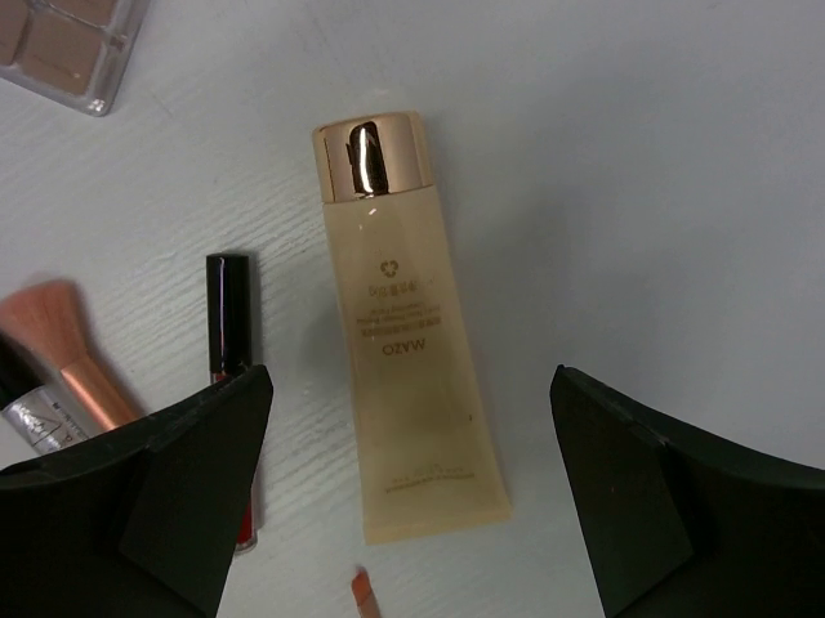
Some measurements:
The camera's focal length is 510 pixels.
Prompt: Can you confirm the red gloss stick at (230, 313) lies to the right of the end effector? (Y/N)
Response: N.

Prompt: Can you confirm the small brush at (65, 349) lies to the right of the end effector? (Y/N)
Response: N.

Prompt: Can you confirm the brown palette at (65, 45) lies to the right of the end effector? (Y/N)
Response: N.

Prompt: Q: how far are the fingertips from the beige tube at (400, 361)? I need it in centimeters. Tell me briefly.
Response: Something like 0.6 cm.

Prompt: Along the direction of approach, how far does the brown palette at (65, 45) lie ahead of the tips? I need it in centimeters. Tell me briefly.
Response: Looks like 7.3 cm.

